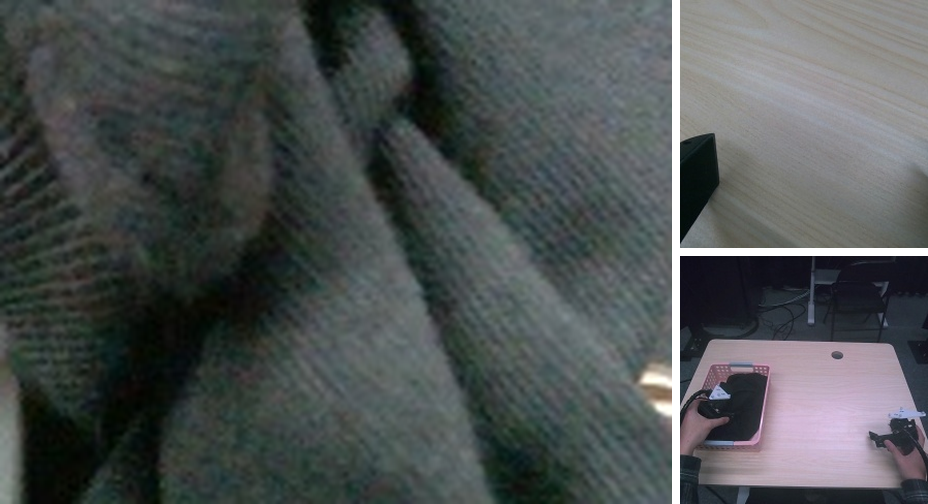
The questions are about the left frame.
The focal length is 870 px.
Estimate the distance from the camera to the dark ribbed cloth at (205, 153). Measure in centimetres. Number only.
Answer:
5.4
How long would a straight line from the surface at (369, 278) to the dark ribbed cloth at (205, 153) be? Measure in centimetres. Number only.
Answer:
1.4
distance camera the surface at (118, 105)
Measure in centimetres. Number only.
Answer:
5.2
